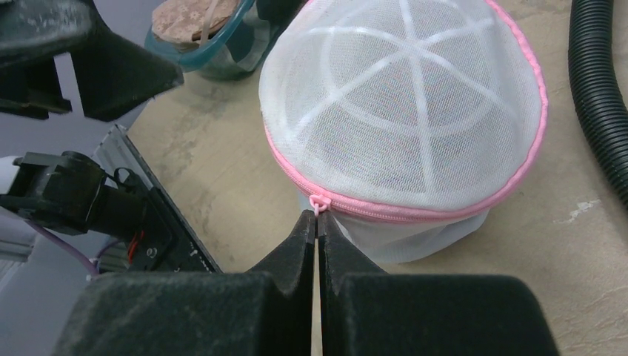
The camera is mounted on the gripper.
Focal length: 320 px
Depth of the laundry bag at pixel [403, 112] from the viewer? Write numbers in words.
=> Six inches.
is point [548, 221] further away than 4 inches from cam
=> Yep.
What's the distance to point [578, 210] from the camera position? Write numbers in words.
=> Eight inches.
How far away from the viewer does point [606, 92] sit? Write numbers in words.
=> Eight inches.
Estimate the distance between the camera and point [132, 239]. Write numbers in words.
=> Eighteen inches.
Let me know whether point [140, 264] is farther from the camera than 6.8 inches.
=> Yep.
